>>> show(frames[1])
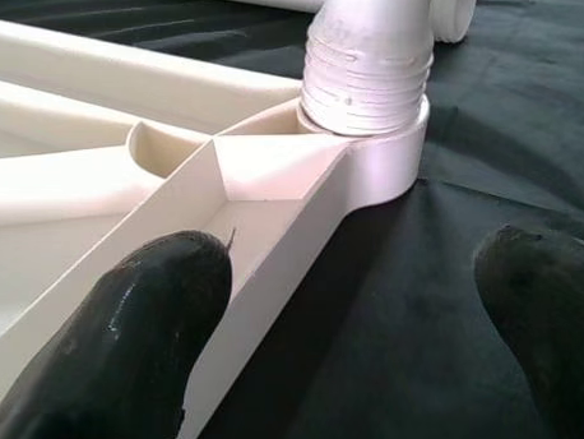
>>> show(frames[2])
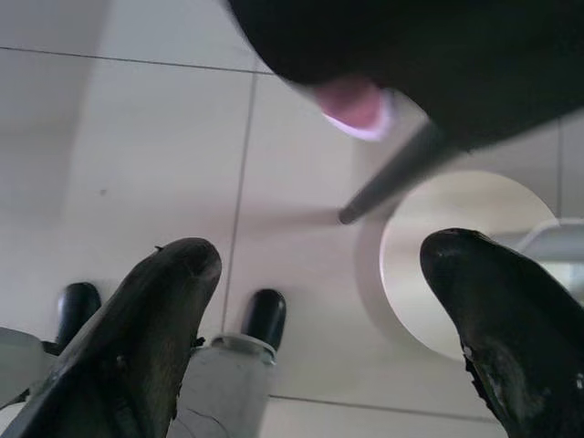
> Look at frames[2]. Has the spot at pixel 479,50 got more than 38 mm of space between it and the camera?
yep
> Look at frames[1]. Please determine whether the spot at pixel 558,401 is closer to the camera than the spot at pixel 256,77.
yep
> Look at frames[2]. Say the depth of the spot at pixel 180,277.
Its depth is about 80 mm.
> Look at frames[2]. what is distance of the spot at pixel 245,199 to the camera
The depth is 664 mm.
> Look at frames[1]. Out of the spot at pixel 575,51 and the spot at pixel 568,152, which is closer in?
Pretty sure it's the spot at pixel 568,152.
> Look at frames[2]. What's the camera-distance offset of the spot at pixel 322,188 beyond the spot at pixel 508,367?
Around 598 mm deeper.
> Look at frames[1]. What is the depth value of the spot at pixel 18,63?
Roughly 293 mm.
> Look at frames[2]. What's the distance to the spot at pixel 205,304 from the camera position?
I'd estimate 98 mm.
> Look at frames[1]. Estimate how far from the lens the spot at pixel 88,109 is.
Around 237 mm.
